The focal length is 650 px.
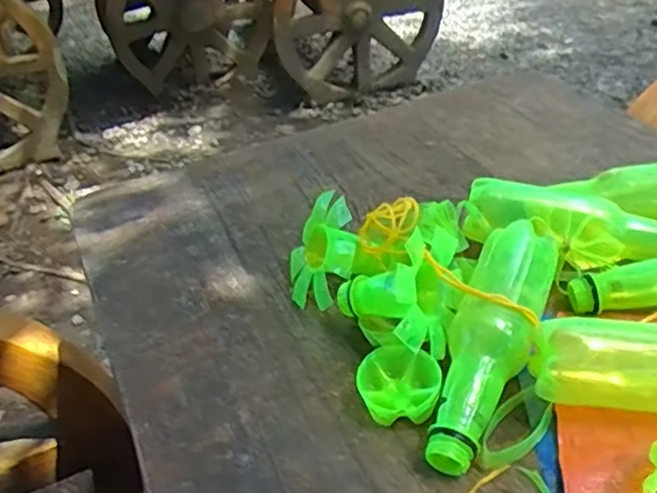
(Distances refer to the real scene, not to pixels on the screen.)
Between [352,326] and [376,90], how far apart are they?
2093mm

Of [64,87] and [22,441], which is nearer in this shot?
[22,441]

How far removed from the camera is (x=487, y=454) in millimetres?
403

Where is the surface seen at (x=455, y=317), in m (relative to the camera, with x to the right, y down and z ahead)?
(0.088, 0.049, 0.453)

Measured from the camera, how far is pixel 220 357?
1.610 ft

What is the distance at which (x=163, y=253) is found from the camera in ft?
1.95

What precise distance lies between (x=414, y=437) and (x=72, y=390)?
0.57 metres

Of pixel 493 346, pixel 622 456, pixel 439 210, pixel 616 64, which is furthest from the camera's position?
pixel 616 64

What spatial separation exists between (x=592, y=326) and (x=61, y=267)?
1.52 metres

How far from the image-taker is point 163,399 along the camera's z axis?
45.9 cm

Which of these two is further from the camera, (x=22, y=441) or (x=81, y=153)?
(x=81, y=153)

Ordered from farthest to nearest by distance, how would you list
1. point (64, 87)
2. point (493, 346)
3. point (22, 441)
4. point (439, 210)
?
point (64, 87)
point (22, 441)
point (439, 210)
point (493, 346)

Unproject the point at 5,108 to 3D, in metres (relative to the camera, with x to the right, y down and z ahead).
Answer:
(-1.074, -0.459, 2.166)

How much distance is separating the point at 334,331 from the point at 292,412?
85 mm

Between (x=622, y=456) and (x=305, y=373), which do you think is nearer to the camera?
(x=622, y=456)

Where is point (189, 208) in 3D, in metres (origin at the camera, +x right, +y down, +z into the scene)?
(-0.138, -0.038, 0.648)

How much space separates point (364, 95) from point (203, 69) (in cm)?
67.7

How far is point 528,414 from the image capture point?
1.433ft

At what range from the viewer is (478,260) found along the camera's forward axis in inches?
19.30

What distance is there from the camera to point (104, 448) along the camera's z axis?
918 mm

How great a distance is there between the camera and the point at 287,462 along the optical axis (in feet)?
1.36

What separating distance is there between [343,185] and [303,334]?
214mm

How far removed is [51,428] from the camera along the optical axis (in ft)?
2.82
